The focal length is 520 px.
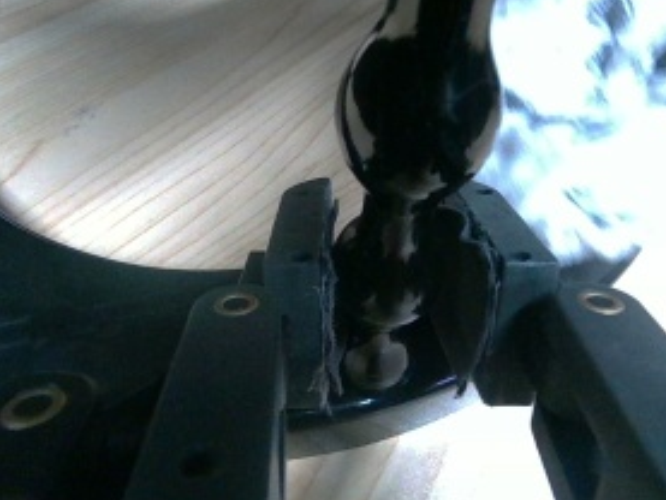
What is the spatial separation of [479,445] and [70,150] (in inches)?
5.49

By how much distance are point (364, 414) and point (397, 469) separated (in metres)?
0.020

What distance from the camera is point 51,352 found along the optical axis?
104 millimetres

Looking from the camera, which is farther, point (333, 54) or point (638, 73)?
point (333, 54)

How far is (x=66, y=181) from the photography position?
150 mm

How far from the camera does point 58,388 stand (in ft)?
0.211

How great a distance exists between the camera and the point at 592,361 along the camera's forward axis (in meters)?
0.063

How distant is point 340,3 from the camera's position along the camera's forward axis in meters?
0.206

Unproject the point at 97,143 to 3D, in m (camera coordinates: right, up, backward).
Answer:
(-0.072, 0.033, -0.160)

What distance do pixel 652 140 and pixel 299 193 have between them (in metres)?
0.094

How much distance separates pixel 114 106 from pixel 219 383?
137 millimetres

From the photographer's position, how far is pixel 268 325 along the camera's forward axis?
0.235 feet

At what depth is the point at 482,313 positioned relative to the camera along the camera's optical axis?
0.081 meters

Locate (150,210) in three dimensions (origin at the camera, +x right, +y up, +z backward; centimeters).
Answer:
(-5.0, 1.1, -14.5)

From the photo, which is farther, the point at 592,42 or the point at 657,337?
the point at 592,42

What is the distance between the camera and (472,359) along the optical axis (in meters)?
0.084

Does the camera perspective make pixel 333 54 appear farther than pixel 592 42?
Yes

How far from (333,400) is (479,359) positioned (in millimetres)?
29

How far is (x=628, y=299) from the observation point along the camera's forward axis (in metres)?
0.075

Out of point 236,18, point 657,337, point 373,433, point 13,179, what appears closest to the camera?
point 657,337

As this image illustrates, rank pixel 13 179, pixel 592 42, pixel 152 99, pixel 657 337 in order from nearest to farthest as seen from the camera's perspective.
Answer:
pixel 657 337, pixel 592 42, pixel 13 179, pixel 152 99

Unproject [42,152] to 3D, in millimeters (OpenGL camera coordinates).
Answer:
(-87, 29, -157)

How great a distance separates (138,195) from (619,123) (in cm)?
13.0
